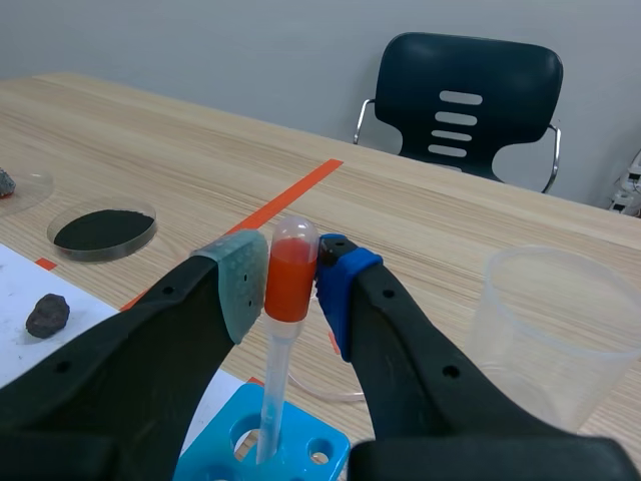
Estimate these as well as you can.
So is the orange-red bulb @ <289, 285> further from the camera than 2 inches, would you say?
Yes.
Looking at this photo, would you say point <585, 235> is nearer to the camera than point <509, 256>?
No.
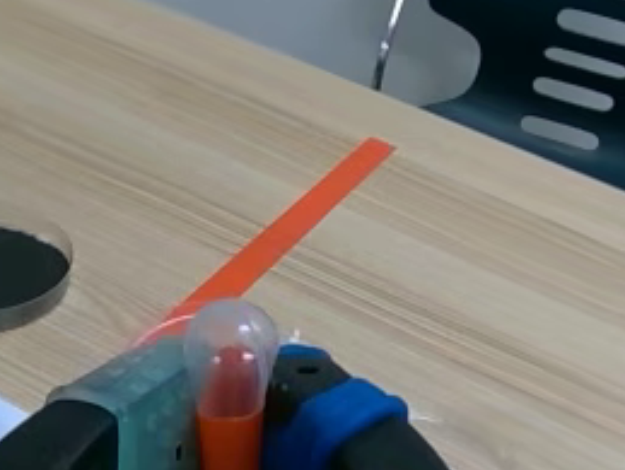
So is point <500, 321> further from the camera than 9 inches, would you say?
Yes.
Looking at this photo, would you say point <153, 104> is nearer to the camera than point <370, 27>?
Yes.
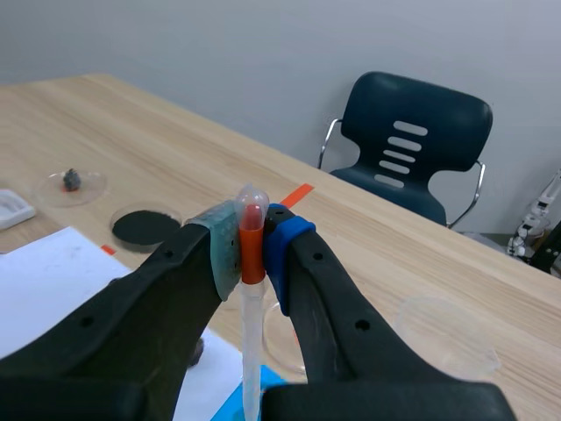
So is the dropper @ <252, 205> further from the camera than 2 inches, would you say?
Yes.
Looking at this photo, would you say point <373, 179> is nearer to the camera than point <31, 142>?
No.
